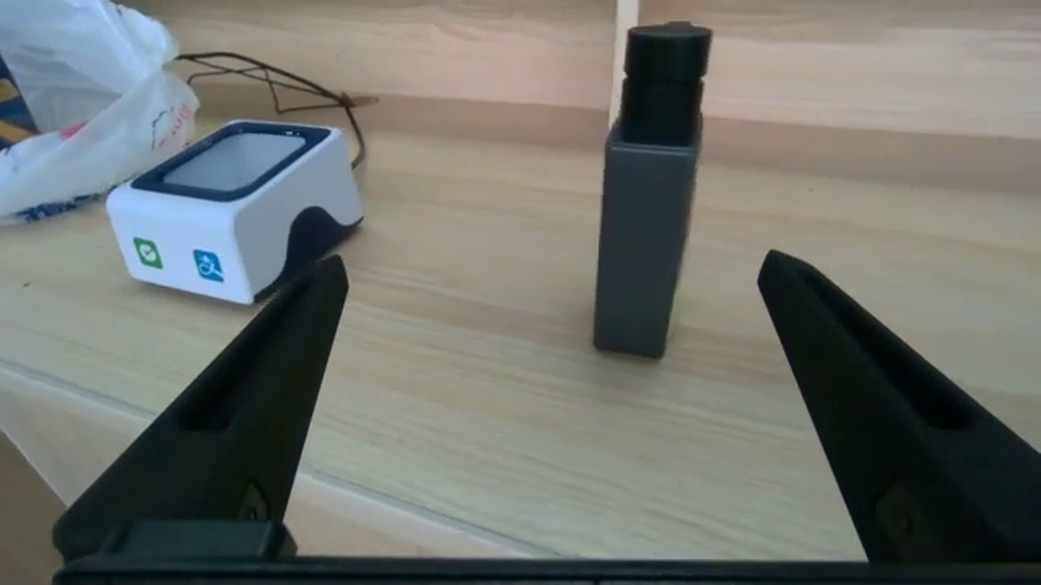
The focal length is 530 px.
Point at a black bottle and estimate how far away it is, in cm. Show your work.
Pixel: (656, 130)
Opposite edges: (604, 181), (691, 193)
Size in the image = sqrt((691 - 604)^2 + (193 - 181)^2) = 88 px
True size ≈ 3.3 cm
Depth = focal length * true size / size in the image = 530 * 3.3 / 88 = 19.9 cm
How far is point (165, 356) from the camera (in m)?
0.275
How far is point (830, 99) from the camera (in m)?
0.496
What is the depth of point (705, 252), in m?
0.329
